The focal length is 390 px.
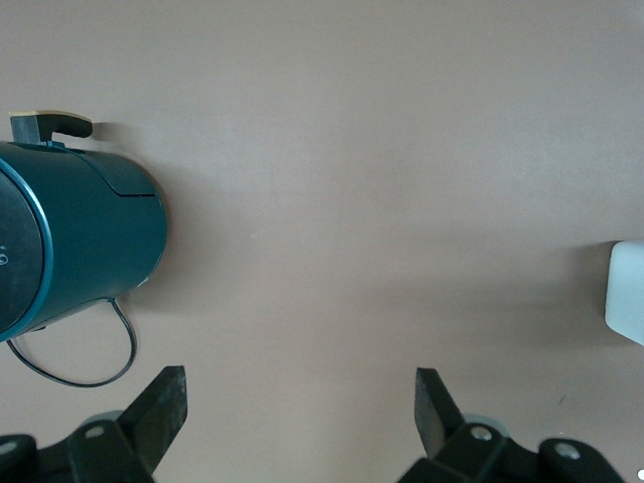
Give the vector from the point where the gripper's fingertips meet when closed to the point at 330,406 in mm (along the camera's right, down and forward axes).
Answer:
(19, 205, 485)

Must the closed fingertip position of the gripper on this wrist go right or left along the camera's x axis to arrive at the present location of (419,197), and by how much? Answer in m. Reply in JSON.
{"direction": "right", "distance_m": 0.155}

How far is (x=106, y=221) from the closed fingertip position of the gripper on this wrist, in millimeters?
402

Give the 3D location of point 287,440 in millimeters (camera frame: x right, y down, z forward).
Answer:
(-64, 331, 661)

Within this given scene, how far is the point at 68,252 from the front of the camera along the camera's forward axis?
400mm

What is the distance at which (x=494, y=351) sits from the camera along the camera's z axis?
0.625m

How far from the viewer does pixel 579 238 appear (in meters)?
0.598

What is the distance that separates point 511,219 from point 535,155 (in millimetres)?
103

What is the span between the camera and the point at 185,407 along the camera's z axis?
160 mm

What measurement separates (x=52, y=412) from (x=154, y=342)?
230 mm

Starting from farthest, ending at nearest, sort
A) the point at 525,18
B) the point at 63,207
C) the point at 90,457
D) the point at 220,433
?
the point at 220,433, the point at 525,18, the point at 63,207, the point at 90,457

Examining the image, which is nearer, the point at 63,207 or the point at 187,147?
the point at 63,207

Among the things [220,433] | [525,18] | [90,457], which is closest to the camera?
[90,457]

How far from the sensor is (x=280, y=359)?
0.644m

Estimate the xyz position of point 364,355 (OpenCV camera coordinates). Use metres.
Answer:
(0.065, 0.179, 0.636)

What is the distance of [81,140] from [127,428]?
0.638 metres

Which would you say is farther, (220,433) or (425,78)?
(220,433)

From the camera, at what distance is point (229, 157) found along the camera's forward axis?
1.998 feet

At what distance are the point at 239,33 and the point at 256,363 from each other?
0.521 meters

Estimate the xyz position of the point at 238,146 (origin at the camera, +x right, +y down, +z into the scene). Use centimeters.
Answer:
(-13.4, -15.5, 60.6)

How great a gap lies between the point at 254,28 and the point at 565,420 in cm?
79.2

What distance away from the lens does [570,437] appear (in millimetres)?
635

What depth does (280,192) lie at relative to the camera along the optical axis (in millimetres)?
612

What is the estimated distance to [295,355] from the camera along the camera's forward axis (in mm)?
642

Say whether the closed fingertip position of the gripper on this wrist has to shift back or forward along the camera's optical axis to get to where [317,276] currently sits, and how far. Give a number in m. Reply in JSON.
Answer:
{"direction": "forward", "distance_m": 0.460}

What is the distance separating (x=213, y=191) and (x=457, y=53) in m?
0.424

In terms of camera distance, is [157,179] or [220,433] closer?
[157,179]
